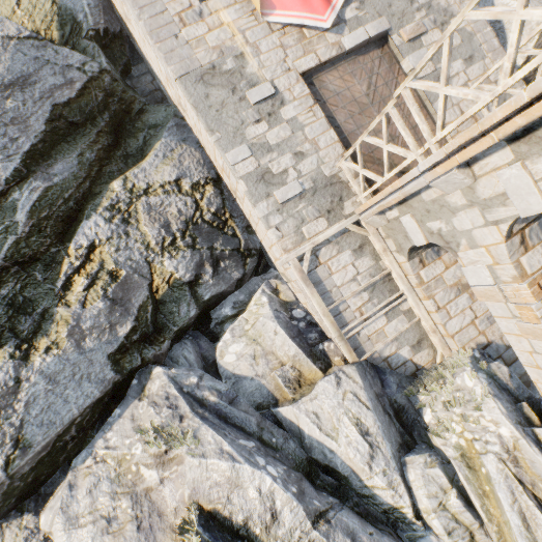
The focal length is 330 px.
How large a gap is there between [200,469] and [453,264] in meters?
7.58

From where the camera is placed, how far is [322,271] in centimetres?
861

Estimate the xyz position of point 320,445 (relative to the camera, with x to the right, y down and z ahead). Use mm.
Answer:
(1083, 3756, 7108)

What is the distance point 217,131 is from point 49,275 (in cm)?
545

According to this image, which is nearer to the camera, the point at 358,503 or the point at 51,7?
the point at 358,503

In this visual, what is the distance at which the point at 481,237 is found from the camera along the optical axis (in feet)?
18.4

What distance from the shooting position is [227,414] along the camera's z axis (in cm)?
756

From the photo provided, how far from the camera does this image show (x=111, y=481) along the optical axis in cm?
705

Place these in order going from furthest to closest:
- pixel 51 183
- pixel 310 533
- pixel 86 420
pixel 51 183, pixel 86 420, pixel 310 533

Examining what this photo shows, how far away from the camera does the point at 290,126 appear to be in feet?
29.0

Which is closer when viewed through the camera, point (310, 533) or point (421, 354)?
point (310, 533)

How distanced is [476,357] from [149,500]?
25.9ft

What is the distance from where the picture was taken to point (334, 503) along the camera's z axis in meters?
6.37

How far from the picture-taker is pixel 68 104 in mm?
9274

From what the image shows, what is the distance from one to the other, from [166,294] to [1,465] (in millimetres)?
4679

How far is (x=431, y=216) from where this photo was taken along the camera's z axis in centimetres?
647

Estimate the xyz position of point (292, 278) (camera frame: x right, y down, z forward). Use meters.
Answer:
(0.61, 0.20, 9.05)

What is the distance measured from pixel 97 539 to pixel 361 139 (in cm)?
942

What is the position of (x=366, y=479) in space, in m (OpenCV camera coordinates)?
(1.95, 4.25, 6.68)

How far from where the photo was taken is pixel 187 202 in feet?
31.9

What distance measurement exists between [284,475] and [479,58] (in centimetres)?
1231

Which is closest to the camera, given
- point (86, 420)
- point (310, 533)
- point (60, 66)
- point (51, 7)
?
point (310, 533)

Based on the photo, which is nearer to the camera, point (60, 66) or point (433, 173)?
point (433, 173)
